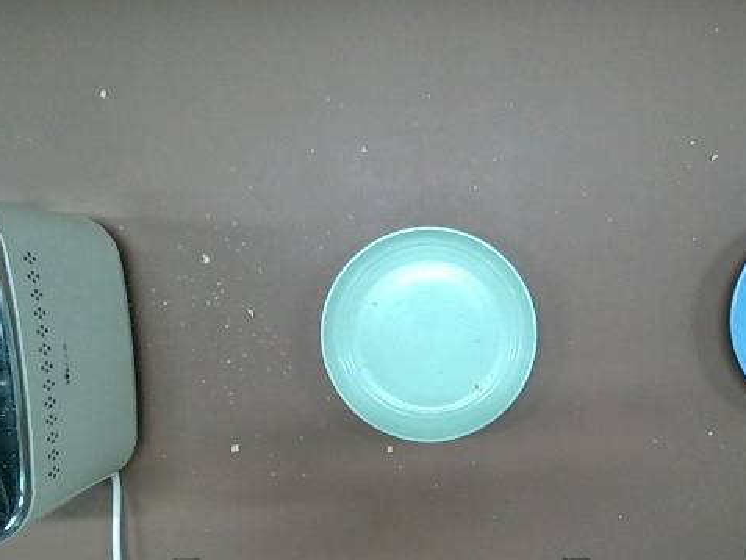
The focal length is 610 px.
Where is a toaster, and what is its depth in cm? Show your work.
Position in the image: (33, 280)
Opposite edges: (27, 205), (27, 521)
Apparent span = 521 - 205 = 316 px
Real span ≈ 23.6 cm
Depth = focal length · real span / apparent span = 610 · 23.6 / 316 = 45.6 cm
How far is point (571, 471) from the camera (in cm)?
59.3
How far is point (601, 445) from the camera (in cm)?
58.9
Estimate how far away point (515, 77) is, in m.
0.55
